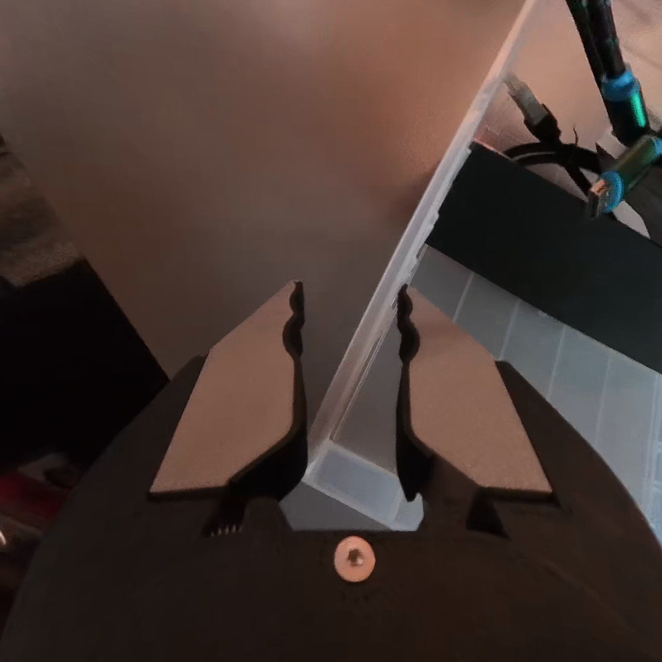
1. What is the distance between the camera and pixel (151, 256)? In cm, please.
19.1
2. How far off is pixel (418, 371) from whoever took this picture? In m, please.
0.089
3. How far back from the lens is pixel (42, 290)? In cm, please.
32.6
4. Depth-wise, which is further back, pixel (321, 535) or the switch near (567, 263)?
switch near (567, 263)
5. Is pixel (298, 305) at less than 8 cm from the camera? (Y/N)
N.
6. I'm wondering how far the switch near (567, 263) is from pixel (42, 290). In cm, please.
40.6
